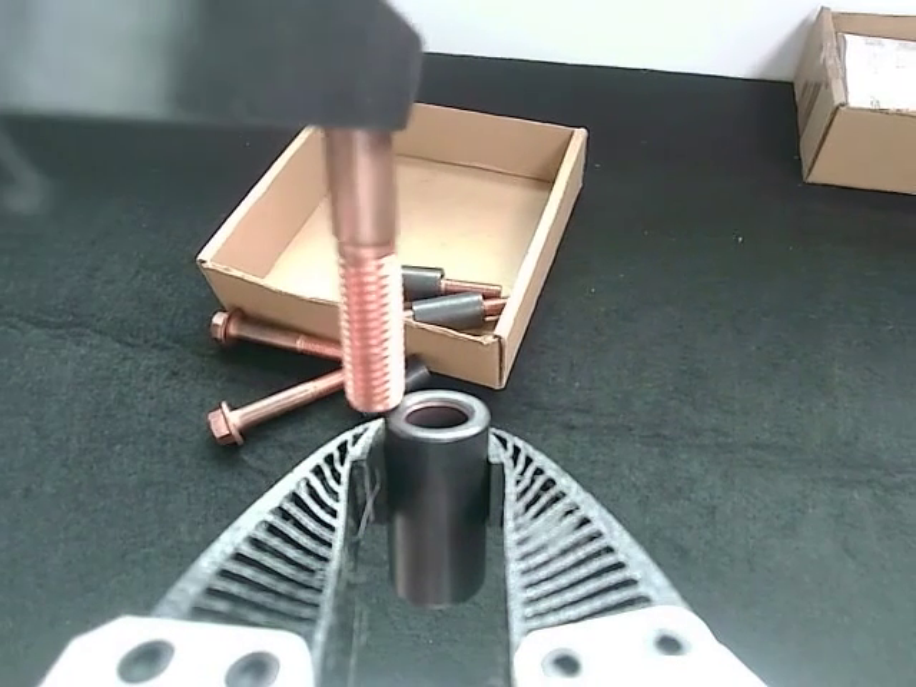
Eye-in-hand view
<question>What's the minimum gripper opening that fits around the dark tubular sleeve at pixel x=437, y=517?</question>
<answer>2.0 centimeters</answer>
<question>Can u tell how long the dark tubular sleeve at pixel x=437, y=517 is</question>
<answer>4.2 centimeters</answer>
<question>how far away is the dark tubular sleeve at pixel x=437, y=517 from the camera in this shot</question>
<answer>12.2 centimeters</answer>
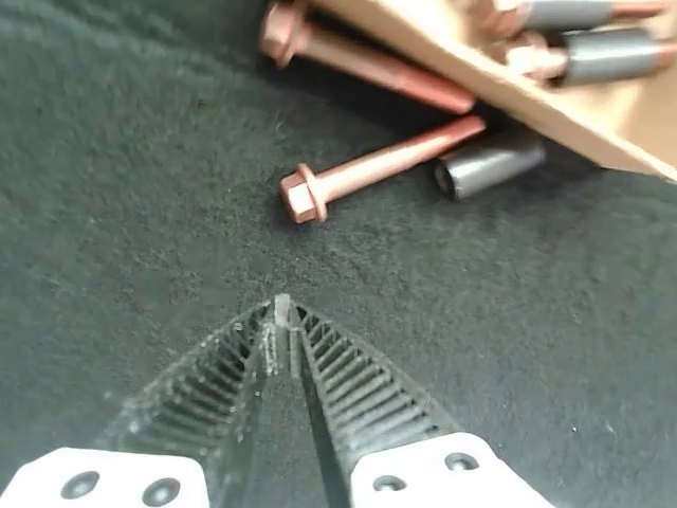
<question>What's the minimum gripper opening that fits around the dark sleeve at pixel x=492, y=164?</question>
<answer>1.8 centimeters</answer>
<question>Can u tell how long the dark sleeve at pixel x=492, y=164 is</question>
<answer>4.1 centimeters</answer>
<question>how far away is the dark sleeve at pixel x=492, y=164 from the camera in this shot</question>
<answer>17.2 centimeters</answer>
